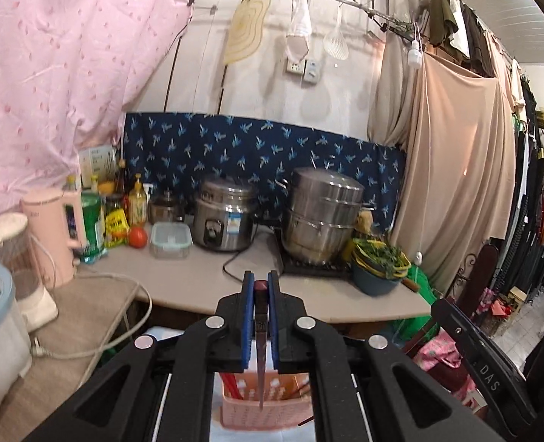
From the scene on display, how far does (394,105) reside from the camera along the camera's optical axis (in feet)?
3.259

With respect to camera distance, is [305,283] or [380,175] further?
[380,175]

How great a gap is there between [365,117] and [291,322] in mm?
1335

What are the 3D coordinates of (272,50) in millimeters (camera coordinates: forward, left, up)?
(960, -12, 877)

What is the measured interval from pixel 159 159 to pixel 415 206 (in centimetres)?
130.4

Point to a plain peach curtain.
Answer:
(460, 168)

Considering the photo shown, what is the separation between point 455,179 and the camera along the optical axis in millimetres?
969

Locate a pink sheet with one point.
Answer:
[45, 96]

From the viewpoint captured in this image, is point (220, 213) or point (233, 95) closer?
point (220, 213)

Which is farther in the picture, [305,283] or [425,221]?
[425,221]

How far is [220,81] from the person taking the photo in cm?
99.6

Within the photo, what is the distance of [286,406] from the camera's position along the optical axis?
27.3 centimetres

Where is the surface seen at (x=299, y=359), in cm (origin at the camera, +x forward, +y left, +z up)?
(6.2, -0.9, -4.3)

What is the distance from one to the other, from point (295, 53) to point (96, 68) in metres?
0.814

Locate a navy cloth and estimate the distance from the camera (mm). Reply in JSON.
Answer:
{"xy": [260, 148], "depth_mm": 1025}

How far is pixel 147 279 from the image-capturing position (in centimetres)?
62.3

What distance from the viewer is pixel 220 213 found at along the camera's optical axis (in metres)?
0.811

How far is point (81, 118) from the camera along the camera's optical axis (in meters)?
0.598

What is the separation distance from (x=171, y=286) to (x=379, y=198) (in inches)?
39.35

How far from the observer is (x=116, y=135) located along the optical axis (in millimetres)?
907
